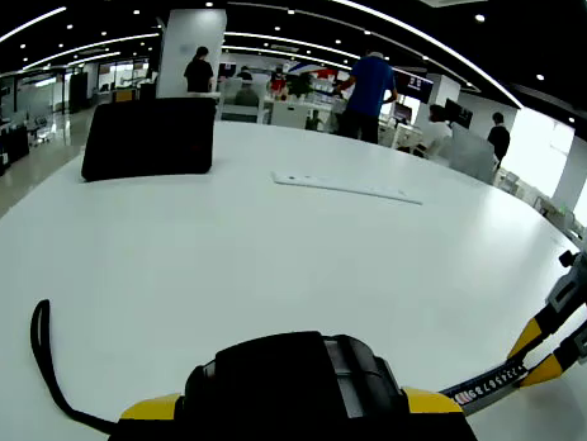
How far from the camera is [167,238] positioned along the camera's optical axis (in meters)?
0.249

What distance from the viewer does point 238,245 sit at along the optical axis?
10.20 inches

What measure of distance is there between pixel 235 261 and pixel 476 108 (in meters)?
7.481

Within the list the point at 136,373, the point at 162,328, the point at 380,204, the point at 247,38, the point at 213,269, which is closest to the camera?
the point at 136,373

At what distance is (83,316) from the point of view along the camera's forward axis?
0.147 meters

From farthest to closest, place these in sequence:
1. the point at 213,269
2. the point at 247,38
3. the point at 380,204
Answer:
1. the point at 247,38
2. the point at 380,204
3. the point at 213,269

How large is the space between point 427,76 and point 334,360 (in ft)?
24.526

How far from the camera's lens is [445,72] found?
201.61 inches

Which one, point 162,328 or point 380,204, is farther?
point 380,204

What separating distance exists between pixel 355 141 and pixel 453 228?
66.8 cm

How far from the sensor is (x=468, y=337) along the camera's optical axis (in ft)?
0.633

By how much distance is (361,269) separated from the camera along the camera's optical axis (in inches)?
10.23

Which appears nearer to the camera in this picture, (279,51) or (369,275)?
(369,275)

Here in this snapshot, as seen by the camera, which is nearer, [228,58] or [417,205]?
[417,205]

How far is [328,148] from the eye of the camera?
74.1 cm

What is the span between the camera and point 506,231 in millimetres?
518

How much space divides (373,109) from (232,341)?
9.389ft

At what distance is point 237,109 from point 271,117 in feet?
1.493

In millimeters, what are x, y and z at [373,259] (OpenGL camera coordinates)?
(86, -41, -280)

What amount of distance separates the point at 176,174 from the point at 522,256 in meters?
0.676

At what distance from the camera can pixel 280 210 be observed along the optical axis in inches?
13.33

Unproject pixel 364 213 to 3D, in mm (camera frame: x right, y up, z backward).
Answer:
(103, 12, -384)

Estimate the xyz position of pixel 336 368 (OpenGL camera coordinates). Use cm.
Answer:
(1.3, -4.3, -6.9)
